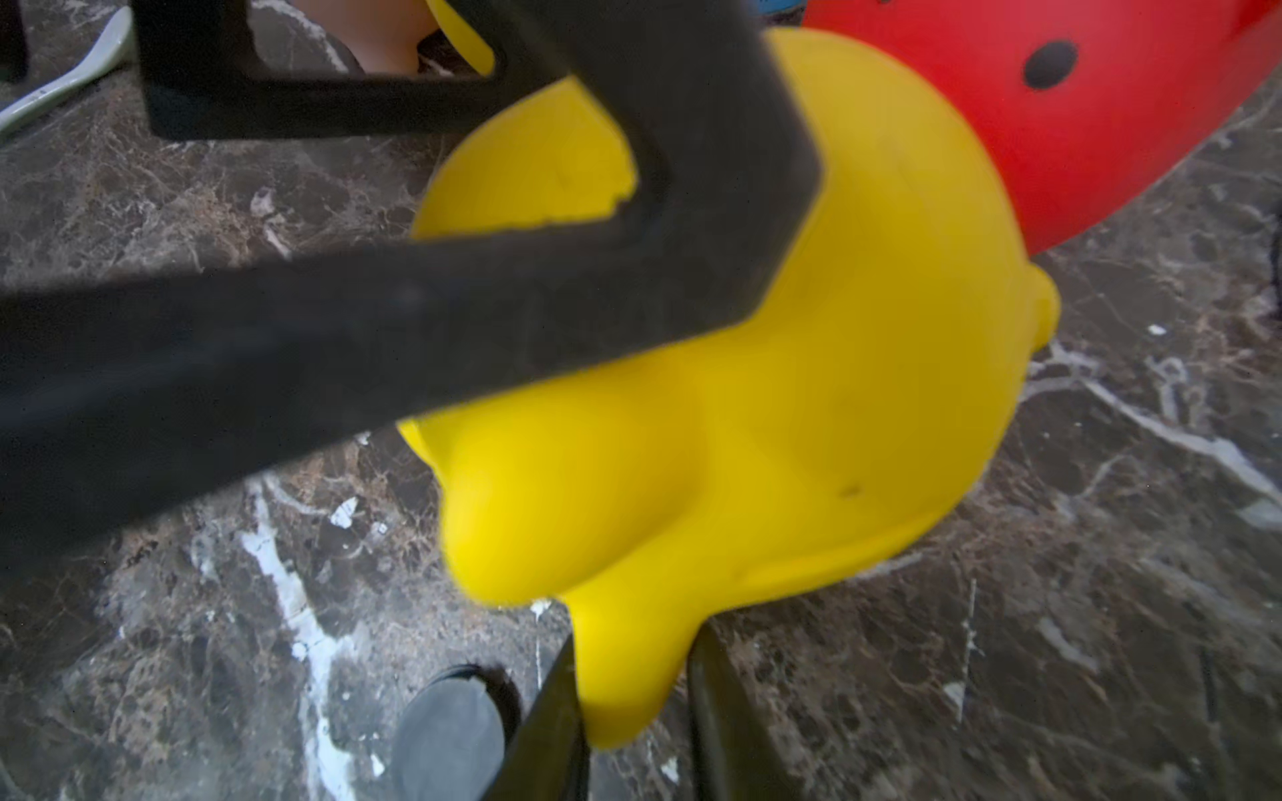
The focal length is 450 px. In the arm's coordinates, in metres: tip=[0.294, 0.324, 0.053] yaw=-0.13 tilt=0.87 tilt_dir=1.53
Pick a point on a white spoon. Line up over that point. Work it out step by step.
White spoon: at (113, 48)
Spot straight below the gripper: (641, 654)
Gap right in the picture ≈ -0.295 m
Gap up in the picture ≈ 0.270 m
Picture right, in the arm's axes = (cos(yaw), sin(yaw)) = (cos(-0.13), sin(-0.13)) = (0.992, -0.130)
Picture up, in the arm's axes = (-sin(yaw), cos(yaw)) = (0.130, 0.992)
Move = gap right × picture right + gap up × picture up = -0.295 × (0.992, -0.130) + 0.270 × (0.130, 0.992) = (-0.258, 0.306) m
Goal = tip + move = (0.294, 0.324) + (-0.258, 0.306) = (0.036, 0.630) m
Distance to move = √((-0.258)² + 0.306²) = 0.400 m
Lined up to begin with (within 0.02 m)? 0.400 ≥ 0.02, so no
